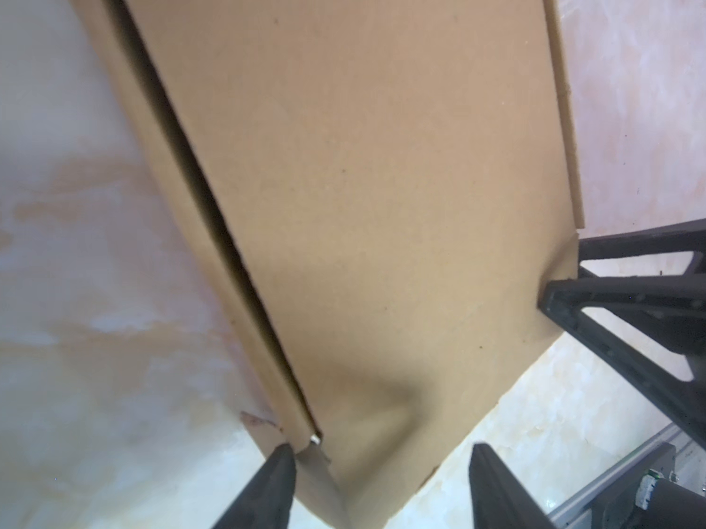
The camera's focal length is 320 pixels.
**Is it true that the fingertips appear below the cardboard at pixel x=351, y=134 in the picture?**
Yes

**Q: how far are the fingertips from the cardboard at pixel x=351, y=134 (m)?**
Approximately 0.088 metres

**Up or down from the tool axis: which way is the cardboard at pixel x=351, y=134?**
Up

